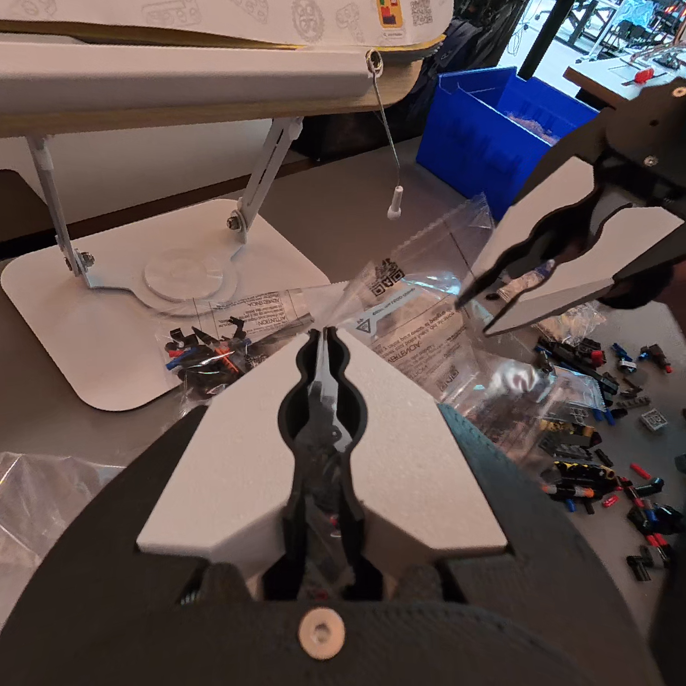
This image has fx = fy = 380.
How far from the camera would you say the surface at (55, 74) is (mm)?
135
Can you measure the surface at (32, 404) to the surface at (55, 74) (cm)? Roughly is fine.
19
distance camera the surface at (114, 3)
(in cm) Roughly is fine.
14
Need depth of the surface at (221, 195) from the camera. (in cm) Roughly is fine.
41
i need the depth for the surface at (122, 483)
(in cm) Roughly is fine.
7
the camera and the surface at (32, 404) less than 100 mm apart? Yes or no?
no
